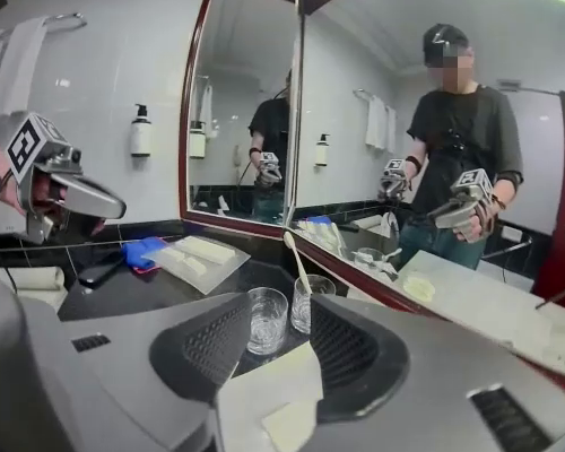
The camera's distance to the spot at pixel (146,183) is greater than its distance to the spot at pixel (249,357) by 21.6 cm.
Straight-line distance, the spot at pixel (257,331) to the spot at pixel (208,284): 16.4 cm.
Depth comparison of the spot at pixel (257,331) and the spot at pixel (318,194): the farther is the spot at pixel (318,194).
